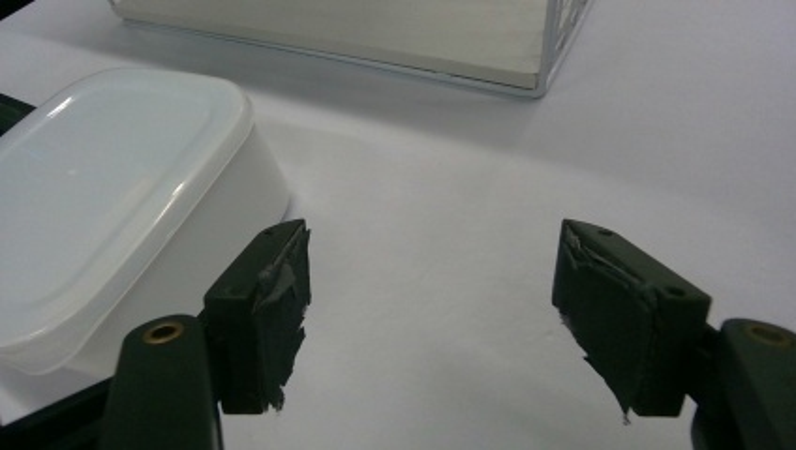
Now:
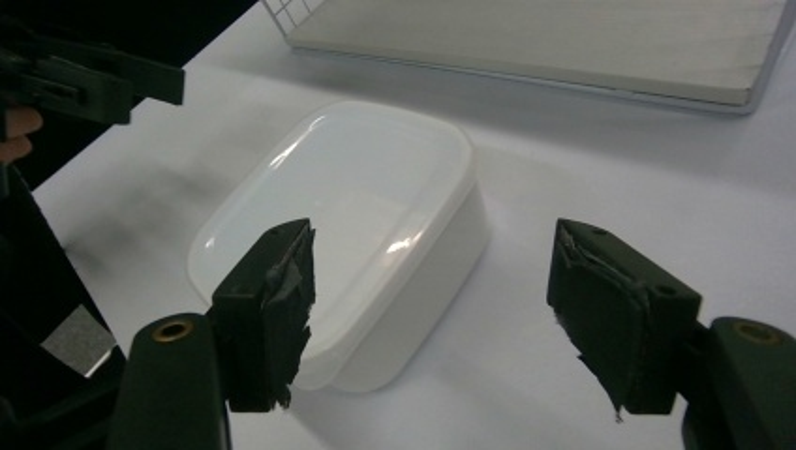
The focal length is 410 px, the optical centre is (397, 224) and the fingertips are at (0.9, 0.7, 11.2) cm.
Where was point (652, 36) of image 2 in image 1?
[466, 25]
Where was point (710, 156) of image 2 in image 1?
[507, 134]
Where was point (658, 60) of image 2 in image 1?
[468, 46]
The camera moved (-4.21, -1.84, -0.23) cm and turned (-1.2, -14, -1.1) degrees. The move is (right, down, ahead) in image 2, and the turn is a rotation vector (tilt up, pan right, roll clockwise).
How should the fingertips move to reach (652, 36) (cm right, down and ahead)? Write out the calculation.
Match in image 1: (466, 25)
Lens distortion: small
With the camera's turn undone = (466, 25) rotated by (1.2, 14, 1.1) degrees = (582, 1)
Shift in x = 582 - 652 = -70 px
Pixels from centre = 582 - 397 = 185 px
Depth = (focal length * move right - pixels from centre * move ahead) / shift = (410 * (-4.21) - 185 * (-0.23)) / (-70) = (-1726.1 - (-42.55)) / (-70) = -1683.55 / (-70) = 24.1 cm
Right of the camera ≈ 15.2 cm
Down from the camera ≈ -11.2 cm
From the fingertips = (right, down, depth) - fingertips = (15.2, -11.2, 24.1) - (0.9, 0.7, 11.2) = (14.3, -11.9, 12.9) cm
If I closed now, would that point be between the fingertips? no
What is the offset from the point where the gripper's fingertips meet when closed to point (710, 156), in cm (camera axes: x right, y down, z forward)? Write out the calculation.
Match in image 1: (507, 134)
Lens distortion: small
With the camera's turn undone = (507, 134) rotated by (1.2, 14, 1.1) degrees = (627, 118)
Shift in x = 627 - 710 = -83 px
Pixels from centre = 627 - 397 = 230 px
Depth = (focal length * move right - pixels from centre * move ahead) / shift = (410 * (-4.21) - 230 * (-0.23)) / (-83) = (-1726.1 - (-52.9)) / (-83) = -1673.2 / (-83) = 20.2 cm
Right of the camera ≈ 15.6 cm
Down from the camera ≈ -3.4 cm
From the fingertips = (right, down, depth) - fingertips = (15.6, -3.4, 20.2) - (0.9, 0.7, 11.2) = (14.7, -4.1, 9.0) cm
If I closed now, would that point be between the fingertips? no
